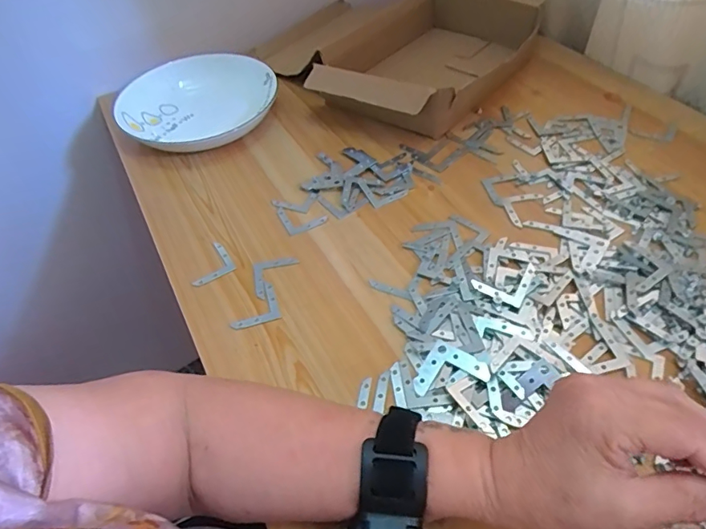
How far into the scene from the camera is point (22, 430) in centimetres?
19.8

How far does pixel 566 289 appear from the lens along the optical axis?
1.325 feet

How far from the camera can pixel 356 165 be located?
534 millimetres

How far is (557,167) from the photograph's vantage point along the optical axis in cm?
51.8

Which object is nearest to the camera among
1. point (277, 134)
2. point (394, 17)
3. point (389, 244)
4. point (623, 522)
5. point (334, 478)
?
point (623, 522)

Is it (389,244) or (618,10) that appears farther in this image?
(618,10)

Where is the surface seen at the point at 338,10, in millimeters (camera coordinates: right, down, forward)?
(-27, -468, 874)

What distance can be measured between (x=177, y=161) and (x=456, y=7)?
51.0cm

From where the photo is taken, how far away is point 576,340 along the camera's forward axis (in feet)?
1.228

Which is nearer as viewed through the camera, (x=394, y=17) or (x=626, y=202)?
(x=626, y=202)

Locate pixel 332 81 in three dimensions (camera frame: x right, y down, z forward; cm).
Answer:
(-2.5, -21.9, 56.9)

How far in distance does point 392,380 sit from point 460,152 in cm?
30.2

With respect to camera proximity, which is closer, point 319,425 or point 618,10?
point 319,425

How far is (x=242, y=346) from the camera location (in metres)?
0.389

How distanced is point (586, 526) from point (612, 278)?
0.813 feet

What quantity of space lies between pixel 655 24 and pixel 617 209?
11.04 inches

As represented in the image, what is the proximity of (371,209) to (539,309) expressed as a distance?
0.625 feet

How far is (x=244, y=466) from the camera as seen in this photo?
0.270m

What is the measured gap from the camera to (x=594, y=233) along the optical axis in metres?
0.450

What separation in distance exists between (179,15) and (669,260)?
0.638 m

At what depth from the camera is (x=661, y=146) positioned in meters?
0.543

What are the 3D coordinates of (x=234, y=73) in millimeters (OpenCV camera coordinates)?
(-166, -267, 656)

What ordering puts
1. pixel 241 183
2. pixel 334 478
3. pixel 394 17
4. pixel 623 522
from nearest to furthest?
pixel 623 522 → pixel 334 478 → pixel 241 183 → pixel 394 17
